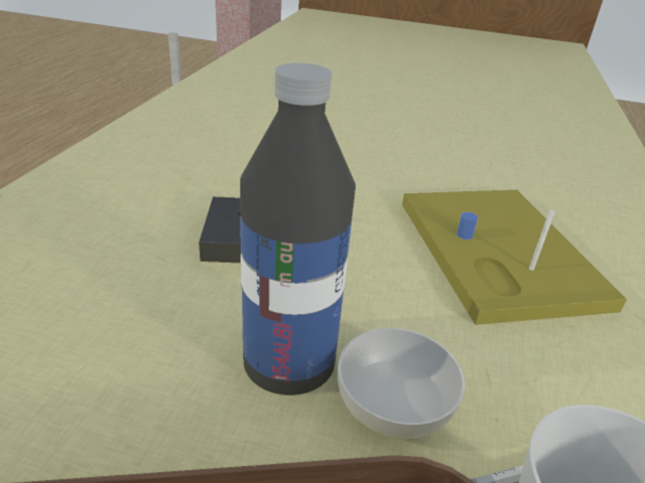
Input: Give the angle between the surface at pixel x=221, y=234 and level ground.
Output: 0 deg
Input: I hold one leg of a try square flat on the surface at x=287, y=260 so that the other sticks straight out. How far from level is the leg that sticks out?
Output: 0 deg
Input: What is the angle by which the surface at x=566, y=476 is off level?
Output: 83 deg
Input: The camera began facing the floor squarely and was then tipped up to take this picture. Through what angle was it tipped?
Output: 56 deg
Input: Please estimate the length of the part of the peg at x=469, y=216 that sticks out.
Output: 2 cm
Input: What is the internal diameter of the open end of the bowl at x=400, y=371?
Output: 8 cm
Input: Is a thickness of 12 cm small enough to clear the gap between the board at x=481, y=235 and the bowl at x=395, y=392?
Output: No
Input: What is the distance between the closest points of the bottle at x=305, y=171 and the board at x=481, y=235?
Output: 13 cm
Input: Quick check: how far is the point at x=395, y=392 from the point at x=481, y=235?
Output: 22 cm
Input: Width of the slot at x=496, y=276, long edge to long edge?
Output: 3 cm
